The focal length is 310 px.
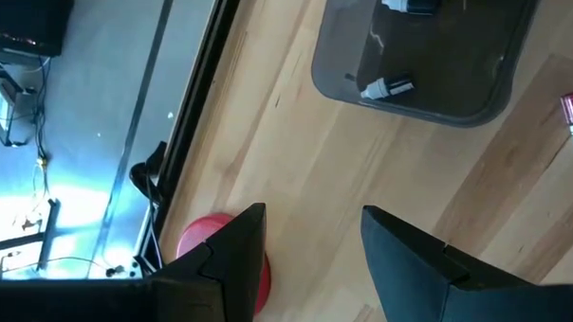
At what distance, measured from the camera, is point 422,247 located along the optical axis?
0.071 m

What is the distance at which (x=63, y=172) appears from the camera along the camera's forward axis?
250.1 cm

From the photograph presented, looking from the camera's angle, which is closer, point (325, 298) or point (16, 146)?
point (325, 298)

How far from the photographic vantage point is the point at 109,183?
7.067 feet

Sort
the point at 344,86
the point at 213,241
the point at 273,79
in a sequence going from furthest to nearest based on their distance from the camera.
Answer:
the point at 273,79 > the point at 344,86 > the point at 213,241

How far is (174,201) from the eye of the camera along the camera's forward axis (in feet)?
1.542

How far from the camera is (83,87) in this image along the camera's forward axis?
2.243 m

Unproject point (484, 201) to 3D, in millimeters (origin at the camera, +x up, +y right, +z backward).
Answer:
(-35, 172, -261)

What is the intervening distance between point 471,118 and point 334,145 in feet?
0.424

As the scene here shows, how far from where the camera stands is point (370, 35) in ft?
0.989

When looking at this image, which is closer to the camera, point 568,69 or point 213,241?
point 213,241

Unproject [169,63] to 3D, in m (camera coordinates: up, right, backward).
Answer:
(0.549, -0.661, -1.749)

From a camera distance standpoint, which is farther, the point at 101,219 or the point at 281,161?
the point at 101,219

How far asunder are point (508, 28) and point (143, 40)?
2004 mm

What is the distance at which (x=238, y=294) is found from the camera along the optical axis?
7.2 cm

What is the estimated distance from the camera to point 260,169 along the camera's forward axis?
1.255 feet

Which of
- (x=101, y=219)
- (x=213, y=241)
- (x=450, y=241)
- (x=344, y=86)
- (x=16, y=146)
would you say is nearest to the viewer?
(x=213, y=241)

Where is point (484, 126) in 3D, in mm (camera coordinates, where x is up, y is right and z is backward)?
(30, 169, -259)

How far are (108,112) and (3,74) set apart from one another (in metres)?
1.499

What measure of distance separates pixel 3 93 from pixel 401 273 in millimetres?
3601

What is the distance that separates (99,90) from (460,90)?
7.899ft

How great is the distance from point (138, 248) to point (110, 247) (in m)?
2.065

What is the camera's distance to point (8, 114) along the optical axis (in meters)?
2.666
